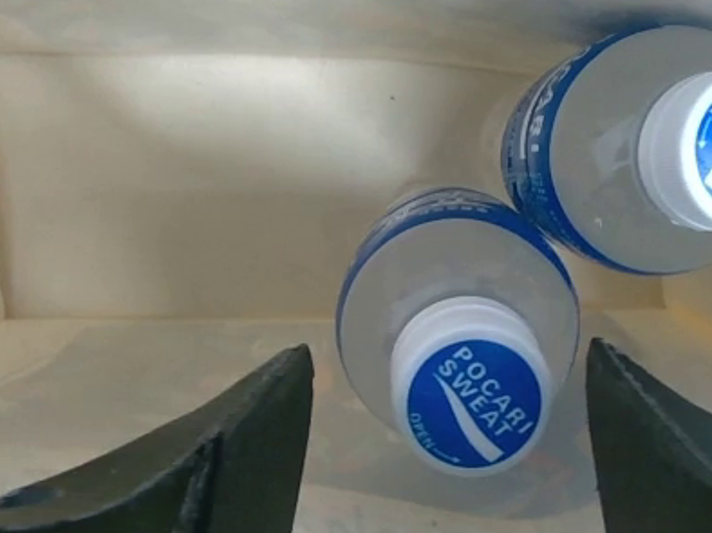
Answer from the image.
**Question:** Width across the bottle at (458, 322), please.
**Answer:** Somewhere near 0.056 m.

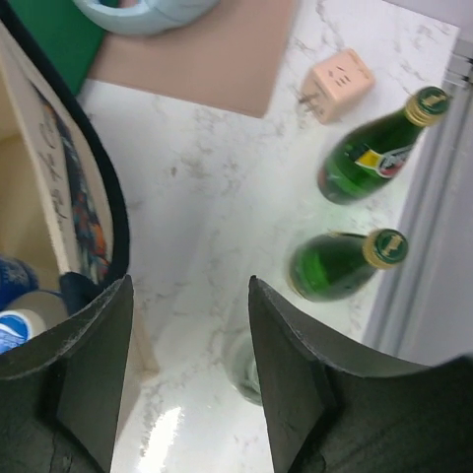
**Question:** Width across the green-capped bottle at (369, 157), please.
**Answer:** Somewhere near 0.051 m.

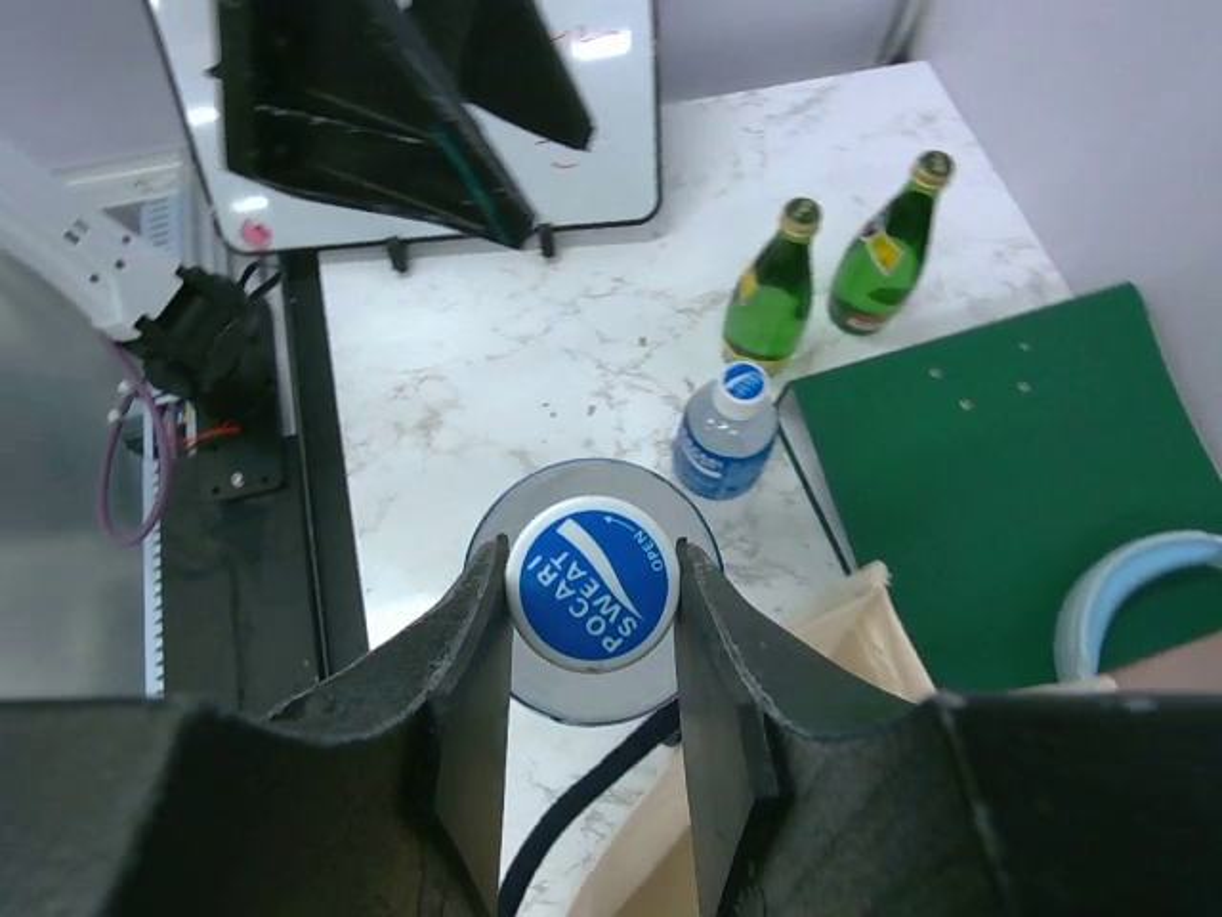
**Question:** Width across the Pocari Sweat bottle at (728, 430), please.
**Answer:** Somewhere near 0.057 m.

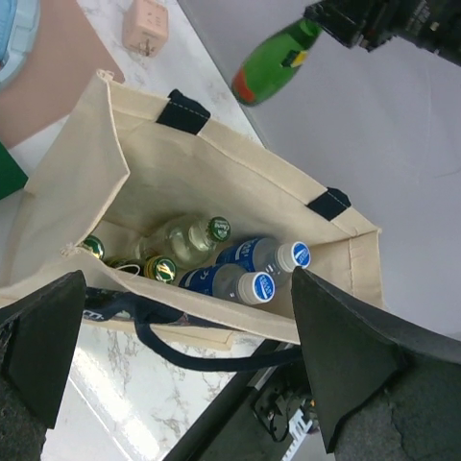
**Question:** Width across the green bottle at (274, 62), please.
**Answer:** Somewhere near 0.063 m.

